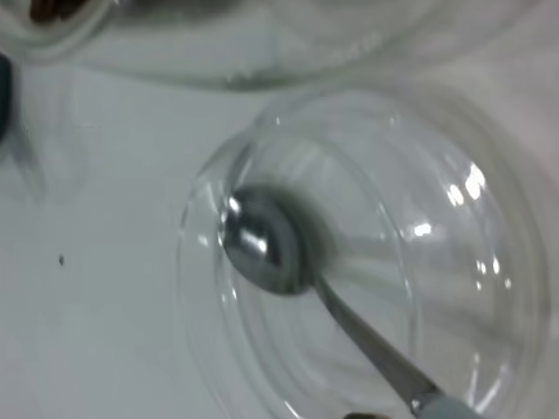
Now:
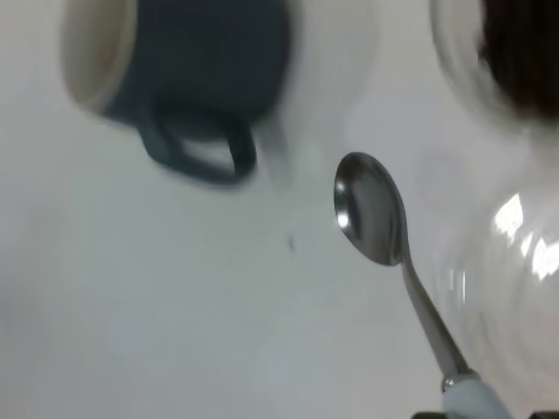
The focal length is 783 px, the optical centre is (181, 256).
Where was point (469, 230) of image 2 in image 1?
[200, 199]
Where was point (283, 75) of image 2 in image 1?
[6, 66]
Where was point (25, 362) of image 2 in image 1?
out of view
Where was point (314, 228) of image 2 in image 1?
[76, 239]
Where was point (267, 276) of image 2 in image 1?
[54, 307]
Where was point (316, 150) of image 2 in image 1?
[54, 145]
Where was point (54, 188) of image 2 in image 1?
out of view
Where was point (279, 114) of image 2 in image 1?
[16, 113]
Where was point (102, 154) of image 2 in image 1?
out of view
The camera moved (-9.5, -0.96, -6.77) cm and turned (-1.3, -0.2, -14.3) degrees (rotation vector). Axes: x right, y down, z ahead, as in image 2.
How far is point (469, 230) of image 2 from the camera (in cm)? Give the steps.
Match in image 1: (200, 199)
Lens distortion: small
Corrected for the turn = (200, 199) rotated by (1.3, 0.2, 14.3) degrees = (218, 188)
Disparity in x = 218 - 469 = -251 px
Pixels from centre = 218 - 181 = 37 px
Depth = (focal length × move right - pixels from centre × move ahead) / disparity = (783 × (-9.5) - 37 × (-6.77)) / (-251) = (-7438.5 - (-250.49)) / (-251) = -7188.01 / (-251) = 28.6 cm
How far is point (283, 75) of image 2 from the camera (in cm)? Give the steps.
Match in image 1: (6, 66)
Lens distortion: small
Corrected for the turn = (6, 66) rotated by (1.3, 0.2, 14.3) degrees = (63, 10)
Disparity in x = 63 - 283 = -220 px
Pixels from centre = 63 - 181 = -118 px
Depth = (focal length × move right - pixels from centre × move ahead) / disparity = (783 × (-9.5) - (-118) × (-6.77)) / (-220) = (-7438.5 - 798.86) / (-220) = -8237.36 / (-220) = 37.4 cm
